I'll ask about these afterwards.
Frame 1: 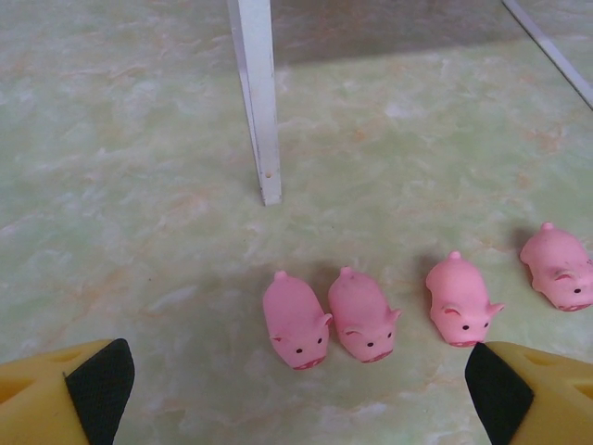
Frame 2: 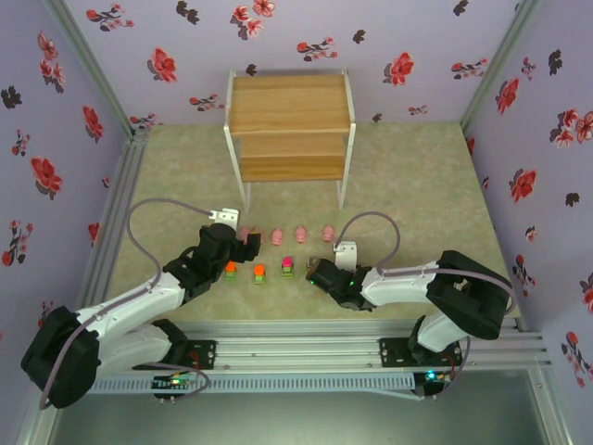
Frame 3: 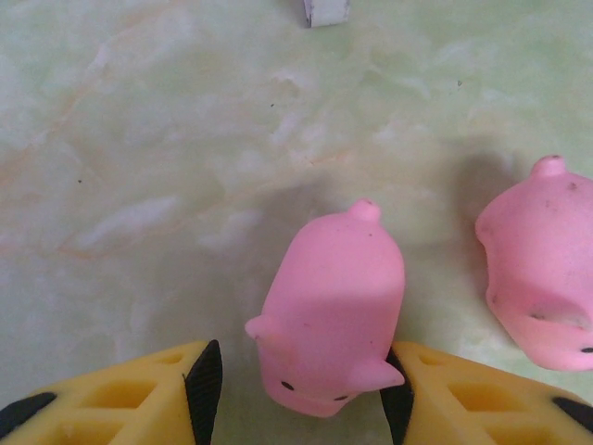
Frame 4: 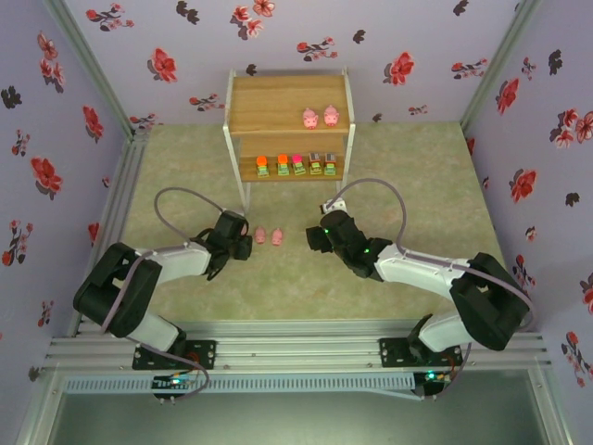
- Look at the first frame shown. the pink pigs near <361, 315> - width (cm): 3.2
